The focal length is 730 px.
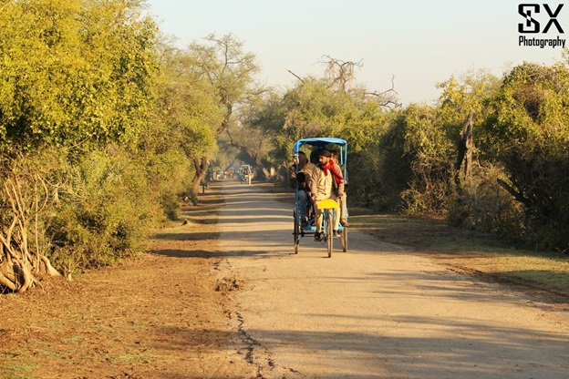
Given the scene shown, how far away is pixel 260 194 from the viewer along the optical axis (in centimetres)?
5716

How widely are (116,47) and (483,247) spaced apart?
959cm

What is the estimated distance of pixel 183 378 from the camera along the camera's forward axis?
6906 mm

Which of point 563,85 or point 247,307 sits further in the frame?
point 563,85

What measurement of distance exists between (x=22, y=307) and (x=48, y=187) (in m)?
4.10

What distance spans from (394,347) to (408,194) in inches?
857

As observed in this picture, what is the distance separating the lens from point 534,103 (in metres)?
19.6

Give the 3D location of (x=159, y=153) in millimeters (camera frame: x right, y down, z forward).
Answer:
(-4734, -1360, 27750)

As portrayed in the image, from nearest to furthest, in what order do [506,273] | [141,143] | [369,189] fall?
[506,273]
[141,143]
[369,189]

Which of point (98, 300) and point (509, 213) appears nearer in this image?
point (98, 300)

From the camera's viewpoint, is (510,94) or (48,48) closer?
(48,48)

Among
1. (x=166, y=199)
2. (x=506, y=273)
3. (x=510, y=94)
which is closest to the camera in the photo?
(x=506, y=273)

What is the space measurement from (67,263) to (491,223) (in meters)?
11.6

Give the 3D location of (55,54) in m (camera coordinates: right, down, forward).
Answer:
(-3.61, -2.13, 11.55)

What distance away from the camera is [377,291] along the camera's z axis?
11.3m

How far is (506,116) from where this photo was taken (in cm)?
1867

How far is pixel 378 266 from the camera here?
1423cm

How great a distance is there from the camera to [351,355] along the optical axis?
7453mm

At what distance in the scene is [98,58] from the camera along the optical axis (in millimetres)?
13602

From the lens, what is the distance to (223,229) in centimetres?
2519

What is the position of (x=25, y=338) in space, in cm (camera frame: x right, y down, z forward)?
(-312, 180, 886)

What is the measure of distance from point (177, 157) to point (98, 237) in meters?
12.4

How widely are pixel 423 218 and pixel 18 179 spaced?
17458mm
